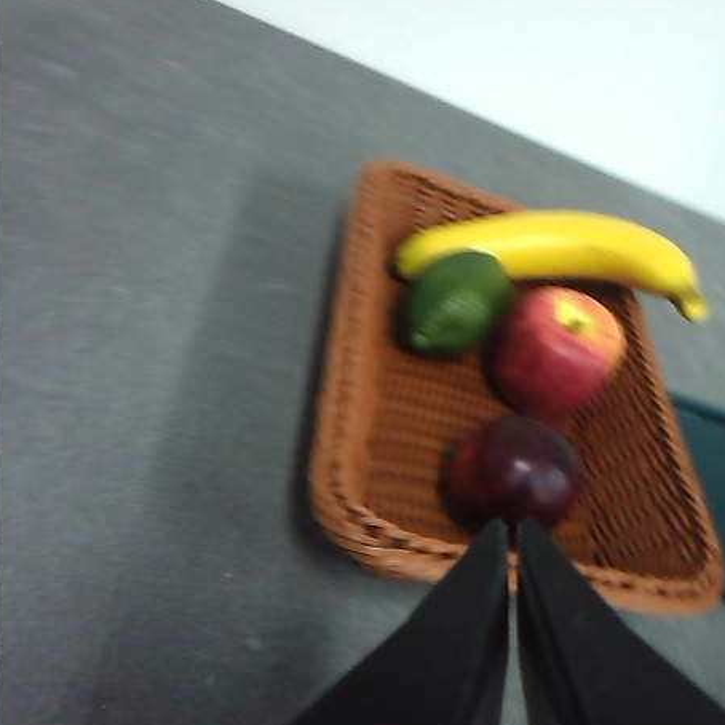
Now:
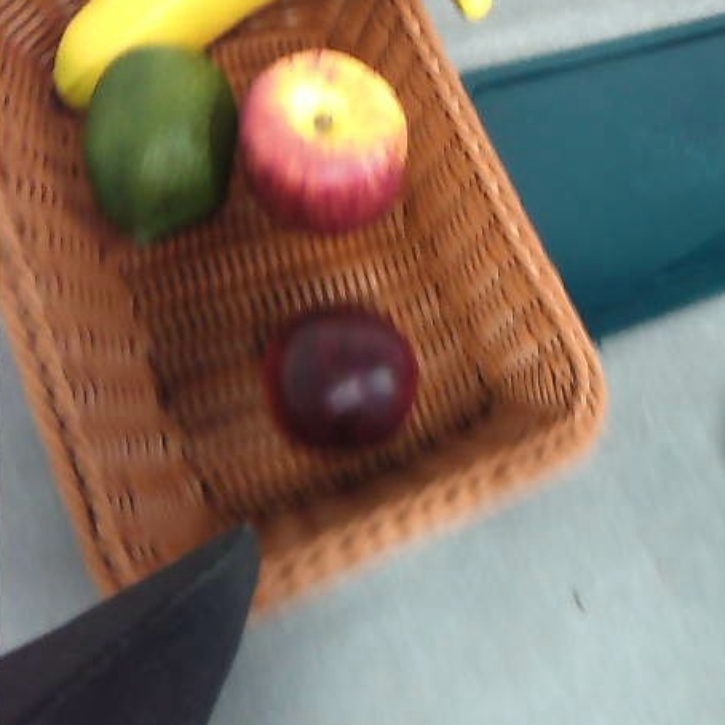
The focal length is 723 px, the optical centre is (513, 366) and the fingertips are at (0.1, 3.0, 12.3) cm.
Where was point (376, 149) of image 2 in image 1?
[601, 351]
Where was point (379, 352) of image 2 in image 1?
[565, 457]
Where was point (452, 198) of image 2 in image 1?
[624, 419]
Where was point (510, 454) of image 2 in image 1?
[637, 579]
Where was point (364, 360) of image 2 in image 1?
[554, 455]
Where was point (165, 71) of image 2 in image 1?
[487, 264]
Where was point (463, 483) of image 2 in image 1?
[598, 575]
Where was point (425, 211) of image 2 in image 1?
[595, 428]
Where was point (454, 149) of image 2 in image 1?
[640, 389]
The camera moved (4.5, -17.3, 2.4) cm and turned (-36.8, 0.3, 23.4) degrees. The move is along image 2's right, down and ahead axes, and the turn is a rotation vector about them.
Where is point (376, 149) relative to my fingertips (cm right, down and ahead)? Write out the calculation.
In image 1: (601, 351)
Lens distortion: small
Corrected for the turn = (601, 351) rotated by (36.8, -0.3, -23.4) degrees = (489, -231)
Parallax in y = -231 - 149 = -380 px
Pixels from centre = -231 - 366 = -597 px
Depth = (focal length * move down - pixels from centre * move ahead) / parallax = (723 * (-17.3) - (-597) * 2.4) / (-380) = (-12507.9 - (-1432.8)) / (-380) = -11075.1 / (-380) = 29.1 cm
Right of the camera = (x - centre x) * depth / focal length = (376 - 513) * 29.1 / 723 = -5.5 cm
Down from the camera = (y - centre y) * depth / focal length = (149 - 366) * 29.1 / 723 = -8.7 cm
From the fingertips = (right, down, depth) - fingertips = (-5.5, -8.7, 29.1) - (0.1, 3.0, 12.3) = (-5.6, -11.7, 16.8) cm
Would the fingertips close on that exact spot? no
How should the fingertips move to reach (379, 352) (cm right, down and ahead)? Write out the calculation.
In image 1: (565, 457)
Lens distortion: small
Corrected for the turn = (565, 457) rotated by (36.8, -0.3, -23.4) degrees = (499, -64)
Parallax in y = -64 - 352 = -416 px
Pixels from centre = -64 - 366 = -430 px
Depth = (focal length * move down - pixels from centre * move ahead) / parallax = (723 * (-17.3) - (-430) * 2.4) / (-416) = (-12507.9 - (-1032)) / (-416) = -11475.9 / (-416) = 27.6 cm
Right of the camera = (x - centre x) * depth / focal length = (379 - 513) * 27.6 / 723 = -5.1 cm
Down from the camera = (y - centre y) * depth / focal length = (352 - 366) * 27.6 / 723 = -0.5 cm
From the fingertips = (right, down, depth) - fingertips = (-5.1, -0.5, 27.6) - (0.1, 3.0, 12.3) = (-5.2, -3.5, 15.3) cm
Would the fingertips close on that exact spot? no
